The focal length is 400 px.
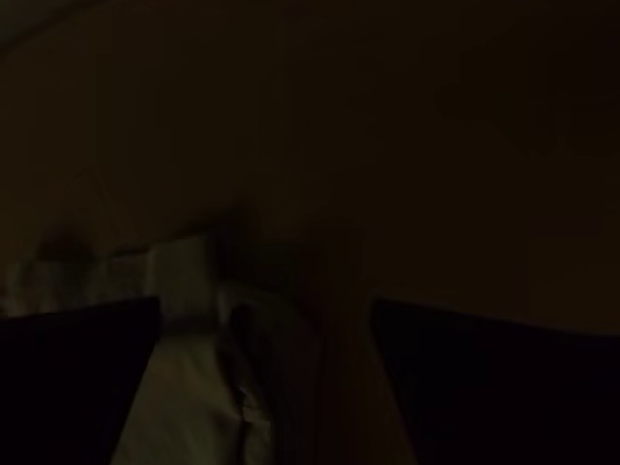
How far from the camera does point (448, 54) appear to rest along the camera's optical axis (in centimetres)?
20.8

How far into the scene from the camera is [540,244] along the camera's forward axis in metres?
0.193

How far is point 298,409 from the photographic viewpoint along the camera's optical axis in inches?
7.79

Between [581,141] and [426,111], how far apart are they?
0.099 m

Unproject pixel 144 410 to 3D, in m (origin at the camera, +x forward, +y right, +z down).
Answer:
(0.198, -0.091, 0.104)

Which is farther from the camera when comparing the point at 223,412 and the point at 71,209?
the point at 71,209

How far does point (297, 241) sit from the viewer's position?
0.212 meters

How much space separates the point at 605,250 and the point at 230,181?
0.223m

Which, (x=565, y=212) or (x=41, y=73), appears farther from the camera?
(x=41, y=73)

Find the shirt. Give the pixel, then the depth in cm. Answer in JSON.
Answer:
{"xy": [182, 452], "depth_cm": 19.4}

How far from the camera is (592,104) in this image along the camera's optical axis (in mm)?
192

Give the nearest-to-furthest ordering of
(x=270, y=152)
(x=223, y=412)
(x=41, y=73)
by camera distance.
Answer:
(x=223, y=412), (x=270, y=152), (x=41, y=73)

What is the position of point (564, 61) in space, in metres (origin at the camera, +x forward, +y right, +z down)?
(0.196, 0.163, -0.102)

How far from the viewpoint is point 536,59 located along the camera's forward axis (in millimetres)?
199

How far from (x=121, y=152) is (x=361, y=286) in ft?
0.551

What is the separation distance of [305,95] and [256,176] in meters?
0.054

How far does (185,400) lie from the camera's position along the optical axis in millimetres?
189

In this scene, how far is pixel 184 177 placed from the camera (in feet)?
0.734
